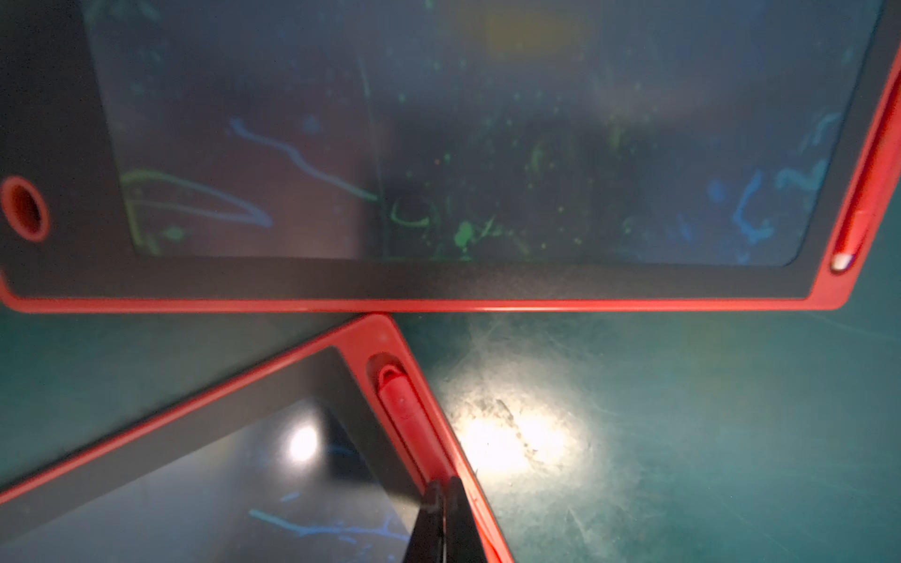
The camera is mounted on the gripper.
- camera to the tablet at column 317, row 155 distance pls
Use cm.
- It's 6.8cm away.
- Report the horizontal and vertical correction that brings the gripper in line with the tablet at column 317, row 155. Use cm.
- Move the gripper 2.7cm to the left and 8.4cm up.
